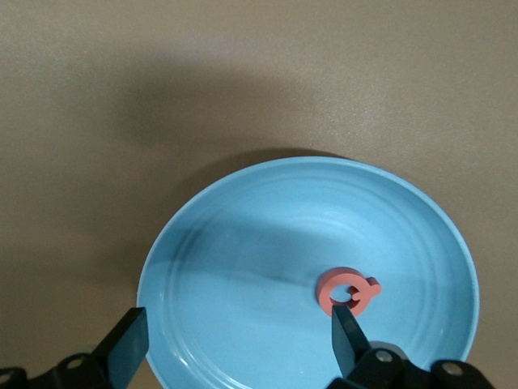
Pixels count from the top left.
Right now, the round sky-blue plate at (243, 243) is 4.0 centimetres from the gripper tips.
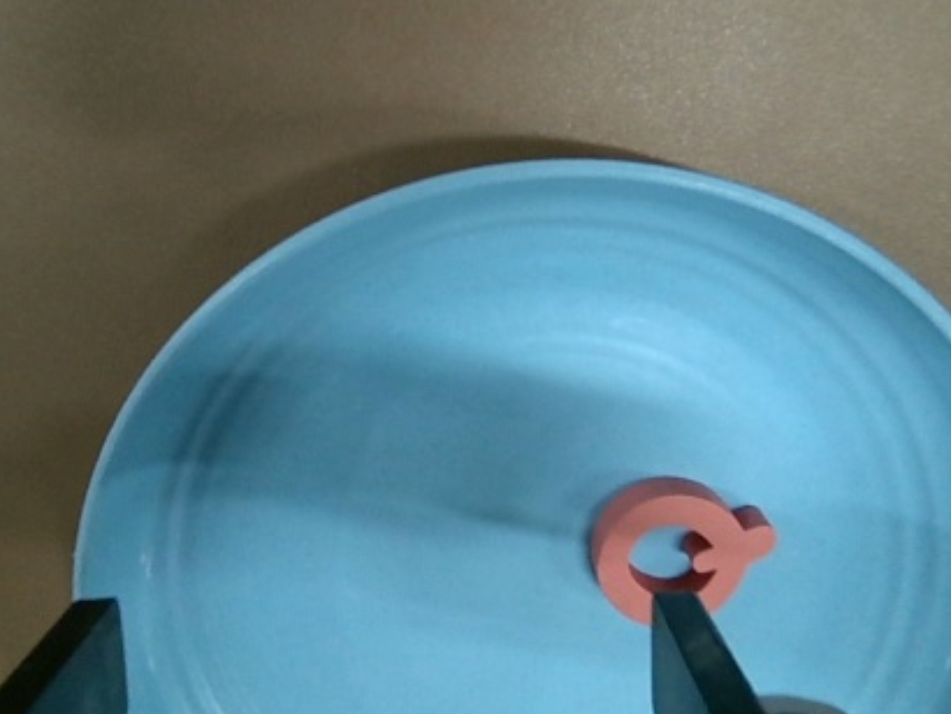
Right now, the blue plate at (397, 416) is 4.0 centimetres from the gripper tips.
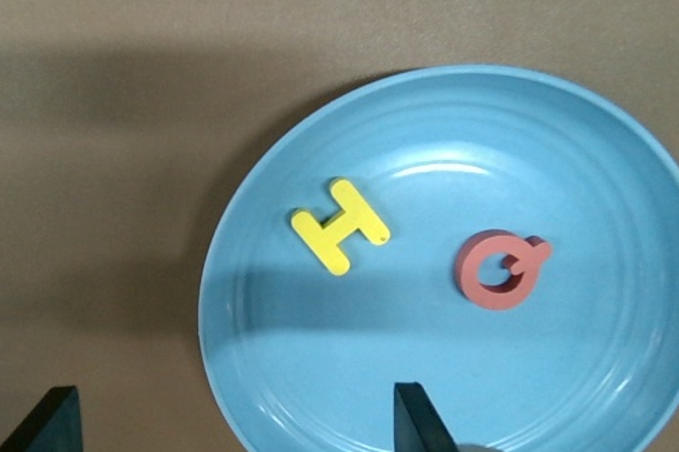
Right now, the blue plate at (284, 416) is 8.0 centimetres from the gripper tips.
